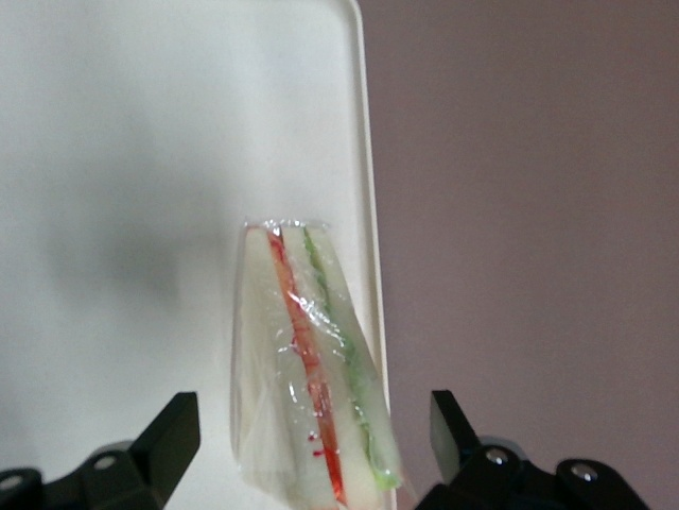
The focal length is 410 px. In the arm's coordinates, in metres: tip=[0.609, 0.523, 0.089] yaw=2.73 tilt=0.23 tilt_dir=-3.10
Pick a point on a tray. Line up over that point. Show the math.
Tray: at (163, 122)
Going straight down, the gripper lands at: (305, 363)
Error right in the image: about -0.071 m
Error up in the image: about 0.128 m
Image right, in the arm's axes = (cos(yaw), sin(yaw)) = (cos(2.73), sin(2.73)) = (-0.916, 0.400)
Image up, in the arm's axes = (-sin(yaw), cos(yaw)) = (-0.400, -0.916)
Move = error right * image right + error up * image up = -0.071 * (-0.916, 0.400) + 0.128 * (-0.400, -0.916) = (0.014, -0.146) m
Goal = tip + move = (0.609, 0.523) + (0.014, -0.146) = (0.623, 0.377) m
Distance to move = sqrt(0.014^2 + (-0.146)^2) = 0.147 m
Lined up before the move (within 0.02 m)? 0.147 >= 0.02, so no
